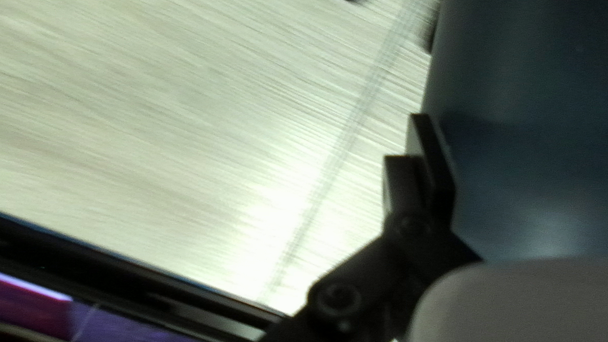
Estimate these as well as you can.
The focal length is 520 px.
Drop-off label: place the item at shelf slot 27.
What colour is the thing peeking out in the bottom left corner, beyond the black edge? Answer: It is purple.
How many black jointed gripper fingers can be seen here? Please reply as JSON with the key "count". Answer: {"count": 1}
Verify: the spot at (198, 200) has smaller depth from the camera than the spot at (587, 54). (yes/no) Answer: No
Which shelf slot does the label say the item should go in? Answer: The item should go in shelf slot 27.
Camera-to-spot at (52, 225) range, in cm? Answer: 39.7 cm
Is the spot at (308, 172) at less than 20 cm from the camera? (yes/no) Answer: No
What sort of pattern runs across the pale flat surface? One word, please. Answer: Streaks
